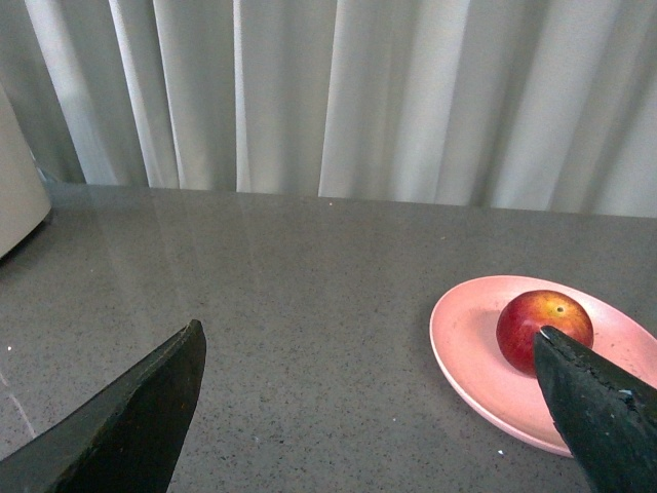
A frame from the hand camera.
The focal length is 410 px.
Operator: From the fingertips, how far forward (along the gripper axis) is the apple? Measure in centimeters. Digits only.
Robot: 21.3
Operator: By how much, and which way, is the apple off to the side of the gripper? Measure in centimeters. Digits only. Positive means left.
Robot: -17.9
